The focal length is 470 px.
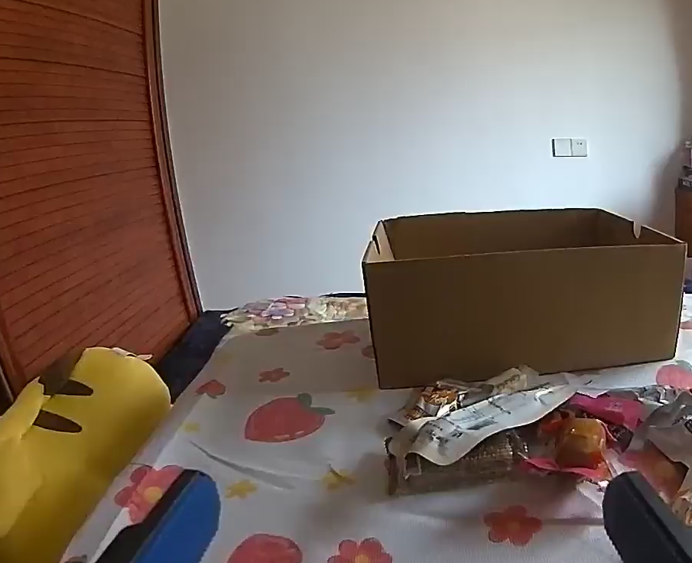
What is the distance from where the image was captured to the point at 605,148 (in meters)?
1.909

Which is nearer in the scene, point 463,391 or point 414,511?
point 414,511

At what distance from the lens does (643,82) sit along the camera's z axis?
1.779 metres

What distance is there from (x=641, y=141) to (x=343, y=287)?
5.361 feet

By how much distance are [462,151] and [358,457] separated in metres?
1.907

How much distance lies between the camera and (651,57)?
1.733 meters

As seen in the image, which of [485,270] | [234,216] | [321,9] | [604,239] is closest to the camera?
[485,270]

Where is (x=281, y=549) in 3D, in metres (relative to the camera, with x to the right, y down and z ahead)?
(-0.044, 0.158, 0.248)

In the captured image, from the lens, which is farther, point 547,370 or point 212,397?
point 212,397

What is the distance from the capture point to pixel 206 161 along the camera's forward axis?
2167 millimetres

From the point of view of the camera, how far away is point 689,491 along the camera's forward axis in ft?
0.682

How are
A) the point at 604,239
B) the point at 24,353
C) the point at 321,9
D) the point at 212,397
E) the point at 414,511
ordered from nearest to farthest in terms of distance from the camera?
the point at 414,511 < the point at 212,397 < the point at 604,239 < the point at 24,353 < the point at 321,9

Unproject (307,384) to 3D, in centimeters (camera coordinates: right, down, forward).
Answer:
(-4.0, 10.1, 46.1)

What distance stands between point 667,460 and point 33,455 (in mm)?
699

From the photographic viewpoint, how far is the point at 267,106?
2062 mm

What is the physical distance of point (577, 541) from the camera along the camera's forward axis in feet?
0.691

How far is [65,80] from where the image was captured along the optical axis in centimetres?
76.7

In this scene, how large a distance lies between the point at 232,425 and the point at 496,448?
23.4cm

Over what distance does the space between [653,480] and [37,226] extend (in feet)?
3.015

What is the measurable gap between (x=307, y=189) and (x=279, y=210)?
16.9 centimetres

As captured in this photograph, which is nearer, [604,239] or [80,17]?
[604,239]

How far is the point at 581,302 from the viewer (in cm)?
37.7

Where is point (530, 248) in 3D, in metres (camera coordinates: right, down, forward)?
(0.242, -0.048, 0.591)
